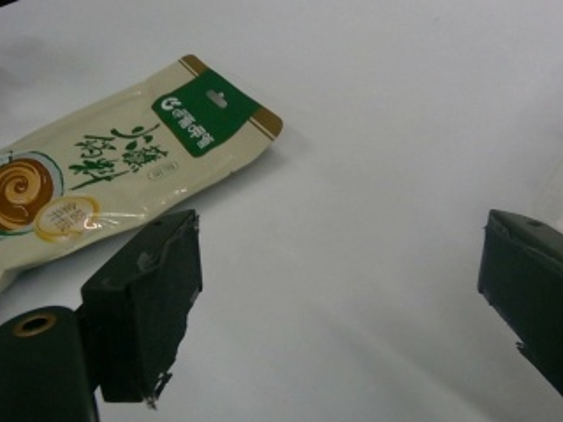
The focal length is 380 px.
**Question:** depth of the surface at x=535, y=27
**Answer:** 11 inches.

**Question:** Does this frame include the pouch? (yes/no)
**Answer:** Yes.

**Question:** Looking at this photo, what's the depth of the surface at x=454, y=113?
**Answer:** 9 inches.

